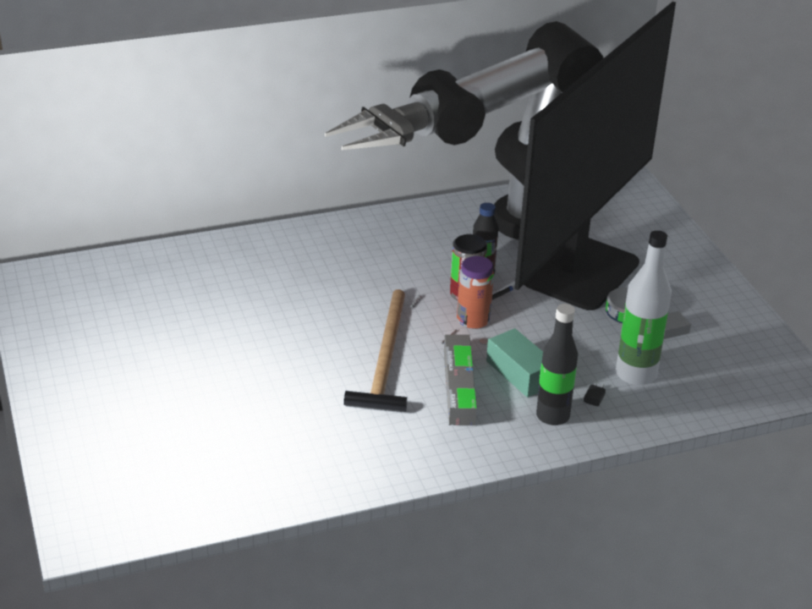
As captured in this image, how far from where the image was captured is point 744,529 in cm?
330.4

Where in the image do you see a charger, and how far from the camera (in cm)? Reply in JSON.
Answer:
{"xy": [595, 395], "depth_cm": 257.7}

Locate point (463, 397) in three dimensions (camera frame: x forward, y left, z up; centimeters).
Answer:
(252.4, -10.1, -16.2)

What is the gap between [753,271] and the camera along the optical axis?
4.131 meters

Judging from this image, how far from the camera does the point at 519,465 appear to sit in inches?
96.49

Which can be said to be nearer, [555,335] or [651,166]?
[555,335]

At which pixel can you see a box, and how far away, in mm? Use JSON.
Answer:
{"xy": [459, 380], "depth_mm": 2562}

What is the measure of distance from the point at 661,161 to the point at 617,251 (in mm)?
1725

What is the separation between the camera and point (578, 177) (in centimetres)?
269.6

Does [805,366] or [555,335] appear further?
[805,366]

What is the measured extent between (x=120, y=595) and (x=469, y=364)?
1008 millimetres

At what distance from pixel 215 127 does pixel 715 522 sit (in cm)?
144.0

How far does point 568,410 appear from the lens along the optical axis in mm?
2531

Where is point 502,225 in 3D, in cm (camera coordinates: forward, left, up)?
(299.7, -20.0, 16.3)

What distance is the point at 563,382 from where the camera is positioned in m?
2.480

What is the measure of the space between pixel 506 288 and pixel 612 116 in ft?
1.283

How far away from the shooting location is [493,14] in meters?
2.981

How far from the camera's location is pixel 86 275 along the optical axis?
2.850 m

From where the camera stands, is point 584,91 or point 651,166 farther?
point 651,166
